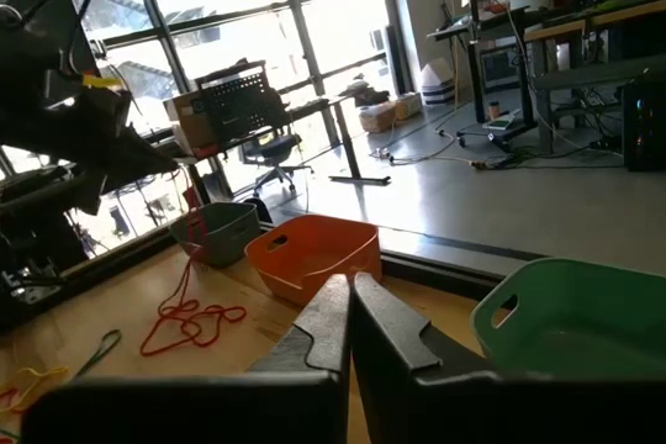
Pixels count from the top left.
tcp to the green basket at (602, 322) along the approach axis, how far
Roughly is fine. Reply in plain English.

The gripper's remaining advance to be level with the green basket at (602, 322) is 14 centimeters.

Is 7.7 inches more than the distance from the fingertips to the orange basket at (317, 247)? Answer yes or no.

no

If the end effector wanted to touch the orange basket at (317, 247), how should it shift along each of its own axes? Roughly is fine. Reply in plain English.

In the end effector's own frame, reaching the orange basket at (317, 247) takes a move of 1 centimeter to the left, 15 centimeters down and 38 centimeters forward.

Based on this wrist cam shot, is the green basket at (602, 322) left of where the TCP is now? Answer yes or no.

no

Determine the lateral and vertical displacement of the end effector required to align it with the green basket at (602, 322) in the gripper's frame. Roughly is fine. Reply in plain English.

To center the green basket at (602, 322) on the tool axis, the gripper moves 19 centimeters right and 10 centimeters down.

